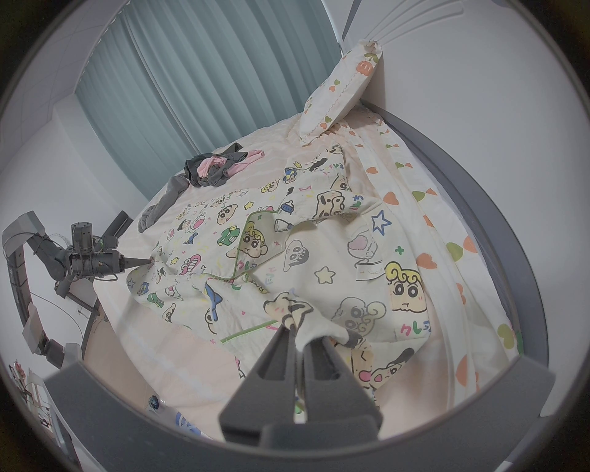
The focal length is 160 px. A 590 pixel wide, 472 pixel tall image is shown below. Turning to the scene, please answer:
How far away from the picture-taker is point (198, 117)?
123.0cm

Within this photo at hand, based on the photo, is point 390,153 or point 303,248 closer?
point 303,248

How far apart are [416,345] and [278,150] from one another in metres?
0.583

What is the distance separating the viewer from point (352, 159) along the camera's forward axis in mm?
292

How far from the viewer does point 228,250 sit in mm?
255

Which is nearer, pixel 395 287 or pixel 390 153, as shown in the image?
pixel 395 287

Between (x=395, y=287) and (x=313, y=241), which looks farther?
(x=313, y=241)

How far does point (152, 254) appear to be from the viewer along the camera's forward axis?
0.334 m

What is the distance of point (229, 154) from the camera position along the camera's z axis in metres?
0.675

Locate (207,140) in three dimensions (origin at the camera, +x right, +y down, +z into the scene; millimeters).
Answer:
(-941, -1036, 1427)

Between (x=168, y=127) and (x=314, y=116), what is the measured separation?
6.124 feet

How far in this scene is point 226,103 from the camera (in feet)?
3.757

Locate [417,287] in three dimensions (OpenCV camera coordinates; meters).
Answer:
(0.103, 0.043, 0.110)

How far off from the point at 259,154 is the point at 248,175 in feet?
0.555

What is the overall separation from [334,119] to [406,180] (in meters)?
0.356

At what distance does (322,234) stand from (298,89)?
154.5 cm

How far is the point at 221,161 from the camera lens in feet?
1.749

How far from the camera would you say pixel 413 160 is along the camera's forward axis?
26.0cm

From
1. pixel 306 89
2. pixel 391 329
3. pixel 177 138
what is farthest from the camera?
pixel 177 138

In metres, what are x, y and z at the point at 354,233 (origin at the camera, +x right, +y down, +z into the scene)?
(0.073, -0.004, 0.189)

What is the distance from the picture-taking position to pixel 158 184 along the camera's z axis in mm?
1865

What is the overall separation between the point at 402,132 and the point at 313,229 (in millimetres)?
403

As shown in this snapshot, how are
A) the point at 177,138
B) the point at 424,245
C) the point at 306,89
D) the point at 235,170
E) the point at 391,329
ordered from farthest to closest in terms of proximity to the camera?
the point at 177,138, the point at 306,89, the point at 235,170, the point at 424,245, the point at 391,329
